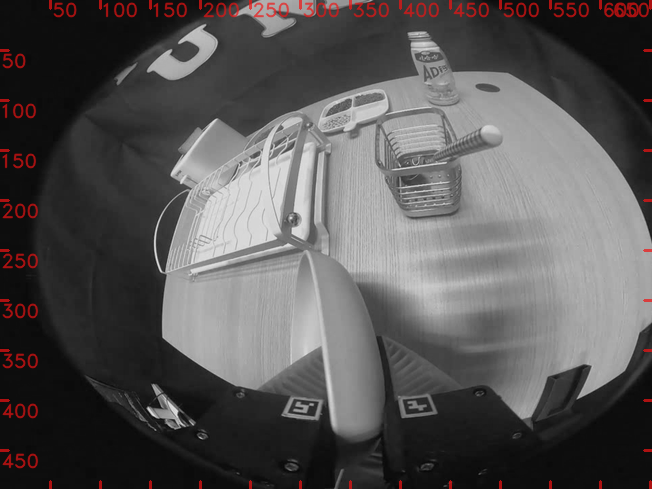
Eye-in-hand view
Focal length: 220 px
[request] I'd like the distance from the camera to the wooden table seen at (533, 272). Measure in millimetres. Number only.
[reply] 148
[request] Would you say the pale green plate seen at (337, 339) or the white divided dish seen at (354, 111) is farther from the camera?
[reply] white divided dish
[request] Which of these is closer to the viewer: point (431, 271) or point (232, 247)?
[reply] point (431, 271)
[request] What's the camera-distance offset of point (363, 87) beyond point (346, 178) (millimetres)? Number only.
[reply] 134
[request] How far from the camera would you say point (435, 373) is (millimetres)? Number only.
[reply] 78
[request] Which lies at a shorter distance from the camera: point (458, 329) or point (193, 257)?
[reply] point (458, 329)
